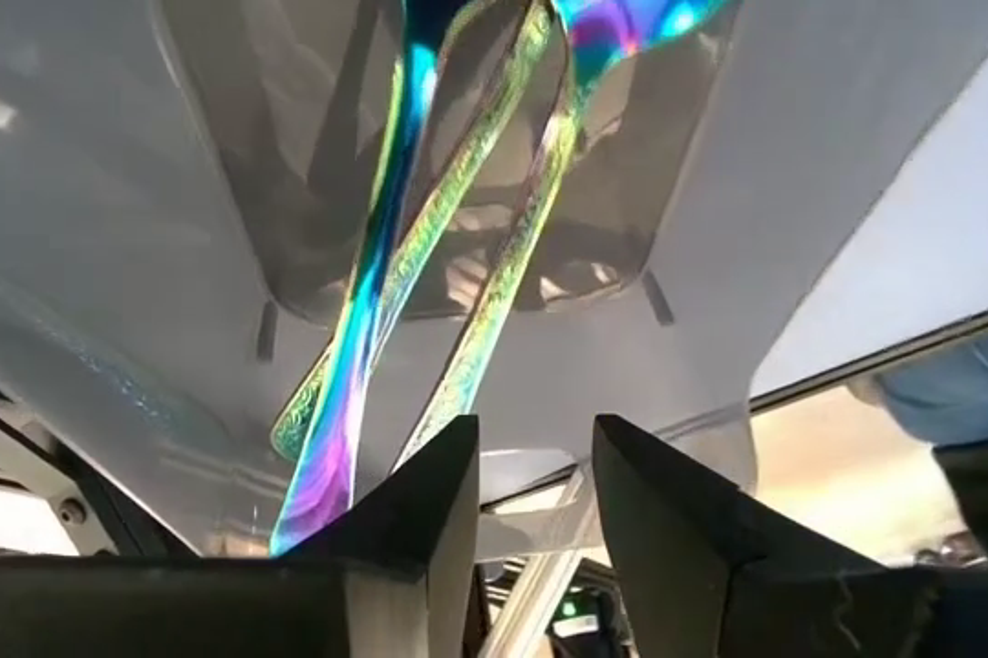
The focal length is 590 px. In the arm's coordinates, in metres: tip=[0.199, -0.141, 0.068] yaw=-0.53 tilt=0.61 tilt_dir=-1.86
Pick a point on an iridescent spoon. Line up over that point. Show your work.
Iridescent spoon: pixel (321, 490)
Where the gripper would land: (469, 168)
Error right in the image ≈ -0.045 m
Error up in the image ≈ -0.029 m
Image right, in the arm's axes = (cos(yaw), sin(yaw)) = (cos(-0.53), sin(-0.53)) = (0.863, -0.506)
Image up, in the arm's axes = (-sin(yaw), cos(yaw)) = (0.506, 0.863)
Move = error right × image right + error up × image up = -0.045 × (0.863, -0.506) + (-0.029) × (0.506, 0.863) = (-0.054, -0.002) m
Target = tip + move = (0.199, -0.141) + (-0.054, -0.002) = (0.145, -0.143) m
Distance to move = √((-0.054)² + (-0.002)²) = 0.054 m
Lined up to begin with (within 0.02 m)? 0.054 ≥ 0.02, so no
